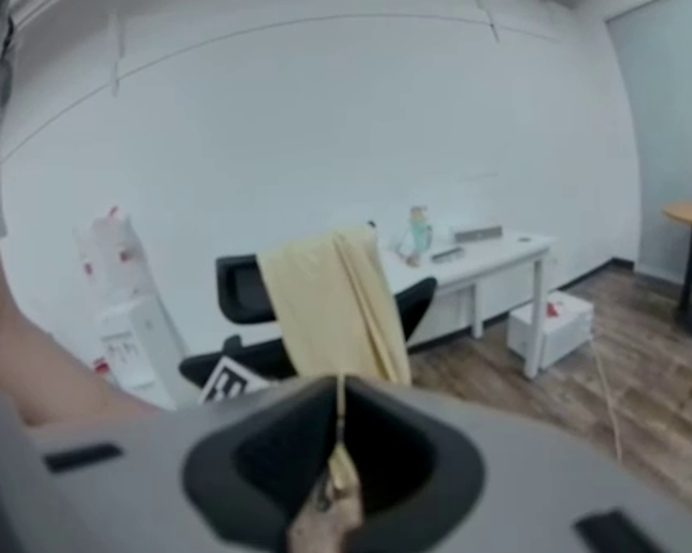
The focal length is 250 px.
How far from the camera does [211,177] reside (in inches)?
44.91

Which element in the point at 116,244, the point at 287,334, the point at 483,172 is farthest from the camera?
the point at 483,172

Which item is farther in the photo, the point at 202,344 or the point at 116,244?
the point at 202,344

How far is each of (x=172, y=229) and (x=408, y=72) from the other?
1614mm

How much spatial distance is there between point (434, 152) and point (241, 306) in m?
1.34

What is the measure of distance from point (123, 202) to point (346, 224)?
131.2 centimetres

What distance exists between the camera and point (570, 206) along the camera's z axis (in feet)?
5.03

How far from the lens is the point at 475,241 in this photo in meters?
1.10

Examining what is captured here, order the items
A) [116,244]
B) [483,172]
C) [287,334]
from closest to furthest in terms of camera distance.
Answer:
1. [287,334]
2. [116,244]
3. [483,172]

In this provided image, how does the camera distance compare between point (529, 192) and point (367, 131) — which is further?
point (529, 192)

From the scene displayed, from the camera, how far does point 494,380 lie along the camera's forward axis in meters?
1.22

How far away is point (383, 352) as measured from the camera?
1.213 ft

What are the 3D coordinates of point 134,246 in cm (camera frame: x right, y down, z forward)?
(-119.5, -15.0, 113.3)

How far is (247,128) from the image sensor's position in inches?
43.19

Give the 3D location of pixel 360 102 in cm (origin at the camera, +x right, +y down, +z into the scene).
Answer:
(8.2, -93.7, 114.2)

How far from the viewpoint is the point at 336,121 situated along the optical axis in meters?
1.16

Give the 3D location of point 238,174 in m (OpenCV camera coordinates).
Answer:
(-0.567, -0.529, 1.158)

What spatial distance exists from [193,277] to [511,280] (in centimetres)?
208.0

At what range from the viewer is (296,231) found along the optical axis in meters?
1.29

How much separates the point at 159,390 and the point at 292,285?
4.507 feet

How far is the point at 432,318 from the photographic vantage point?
1.56m

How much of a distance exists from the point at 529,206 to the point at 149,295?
2525 mm

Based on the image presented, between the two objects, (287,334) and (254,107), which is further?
(254,107)
